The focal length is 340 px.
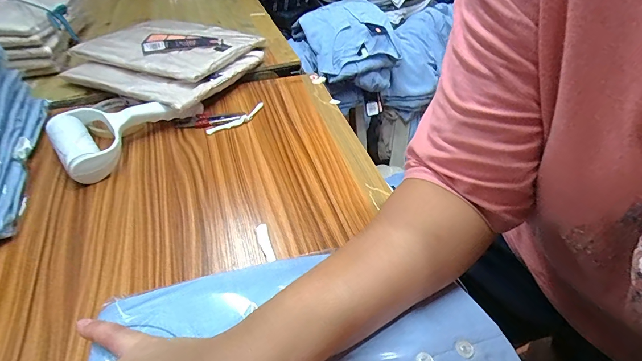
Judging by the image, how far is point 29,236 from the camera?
35.5cm

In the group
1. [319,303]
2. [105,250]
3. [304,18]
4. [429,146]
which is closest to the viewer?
[319,303]

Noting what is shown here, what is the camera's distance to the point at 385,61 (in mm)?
856

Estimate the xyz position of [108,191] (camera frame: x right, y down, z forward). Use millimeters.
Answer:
(-256, 13, 408)

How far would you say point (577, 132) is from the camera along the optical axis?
193 mm

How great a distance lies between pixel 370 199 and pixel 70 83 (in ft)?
1.673

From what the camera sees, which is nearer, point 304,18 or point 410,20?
point 304,18

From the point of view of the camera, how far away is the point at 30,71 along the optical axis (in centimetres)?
54.2

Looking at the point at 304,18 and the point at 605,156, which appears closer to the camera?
the point at 605,156

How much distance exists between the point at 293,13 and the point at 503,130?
100.5cm

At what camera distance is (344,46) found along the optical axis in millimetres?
810

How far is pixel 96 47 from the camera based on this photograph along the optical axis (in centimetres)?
54.3

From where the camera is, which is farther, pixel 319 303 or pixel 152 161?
pixel 152 161

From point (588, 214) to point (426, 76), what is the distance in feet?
2.828

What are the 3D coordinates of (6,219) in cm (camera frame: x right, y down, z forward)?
(-32.9, 4.1, 35.4)

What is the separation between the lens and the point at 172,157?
45.1 centimetres

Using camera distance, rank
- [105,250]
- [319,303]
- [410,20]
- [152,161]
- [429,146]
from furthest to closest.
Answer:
[410,20] > [152,161] > [105,250] > [429,146] > [319,303]

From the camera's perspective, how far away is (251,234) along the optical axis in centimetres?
36.6

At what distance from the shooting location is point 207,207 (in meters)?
0.396

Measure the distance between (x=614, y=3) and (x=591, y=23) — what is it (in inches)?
0.41

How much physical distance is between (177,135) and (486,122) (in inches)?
15.95

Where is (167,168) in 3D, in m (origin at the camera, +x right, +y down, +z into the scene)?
(-0.199, -0.015, 0.437)

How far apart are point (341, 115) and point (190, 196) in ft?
0.840
